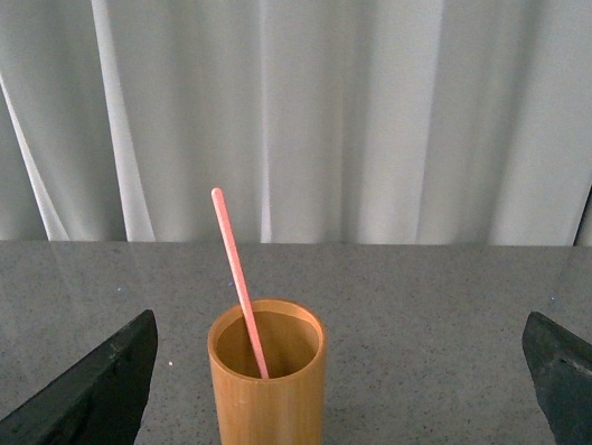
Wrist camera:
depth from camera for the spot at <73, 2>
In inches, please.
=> 20.9 inches
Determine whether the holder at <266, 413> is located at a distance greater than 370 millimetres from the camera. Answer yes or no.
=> no
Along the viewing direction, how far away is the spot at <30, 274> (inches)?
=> 23.6 inches
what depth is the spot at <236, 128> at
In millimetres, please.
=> 596 millimetres
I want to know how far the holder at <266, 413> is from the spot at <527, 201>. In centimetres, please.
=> 49.8 centimetres
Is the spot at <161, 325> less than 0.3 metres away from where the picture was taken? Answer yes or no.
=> no
